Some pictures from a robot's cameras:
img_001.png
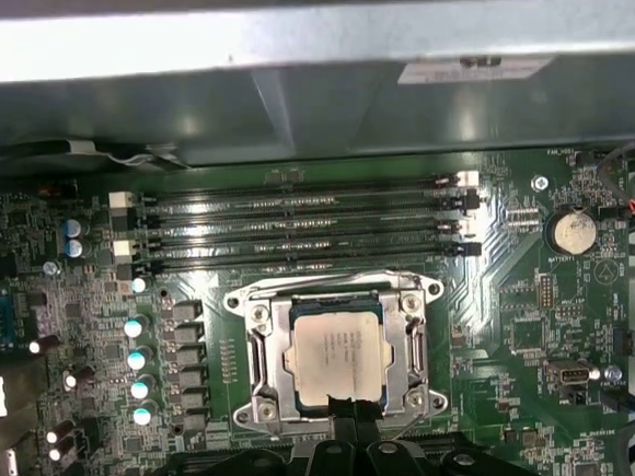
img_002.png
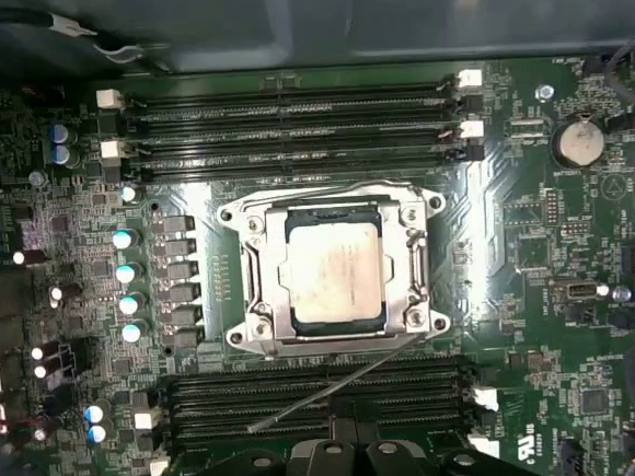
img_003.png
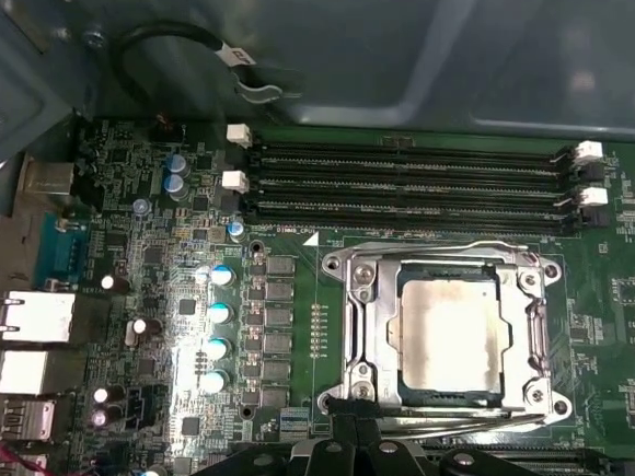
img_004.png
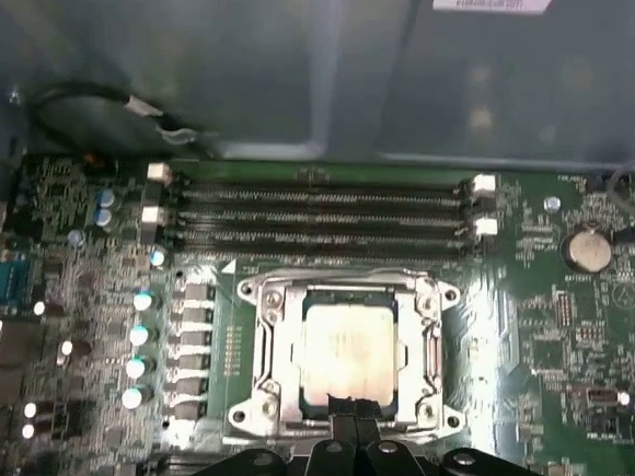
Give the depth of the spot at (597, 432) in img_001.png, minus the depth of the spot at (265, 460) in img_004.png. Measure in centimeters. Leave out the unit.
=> 11.0
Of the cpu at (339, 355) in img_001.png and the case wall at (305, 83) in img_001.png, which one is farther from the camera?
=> cpu
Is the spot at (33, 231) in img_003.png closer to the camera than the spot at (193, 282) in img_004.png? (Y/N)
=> Y
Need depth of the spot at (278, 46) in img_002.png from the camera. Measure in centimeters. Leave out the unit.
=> 17.9
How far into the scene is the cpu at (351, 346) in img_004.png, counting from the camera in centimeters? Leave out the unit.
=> 18.9
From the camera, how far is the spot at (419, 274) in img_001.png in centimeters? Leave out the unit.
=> 20.4
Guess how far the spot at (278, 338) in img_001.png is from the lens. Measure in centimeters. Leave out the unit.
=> 19.9
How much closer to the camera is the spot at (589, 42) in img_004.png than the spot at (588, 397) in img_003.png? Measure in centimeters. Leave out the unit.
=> 4.6
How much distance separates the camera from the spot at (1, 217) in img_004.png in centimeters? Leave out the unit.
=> 18.5
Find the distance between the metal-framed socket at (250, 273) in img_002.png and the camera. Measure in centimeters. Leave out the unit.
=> 19.5
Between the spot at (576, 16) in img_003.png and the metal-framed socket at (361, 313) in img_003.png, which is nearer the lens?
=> spot at (576, 16) in img_003.png
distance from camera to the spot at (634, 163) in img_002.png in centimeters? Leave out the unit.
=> 20.0
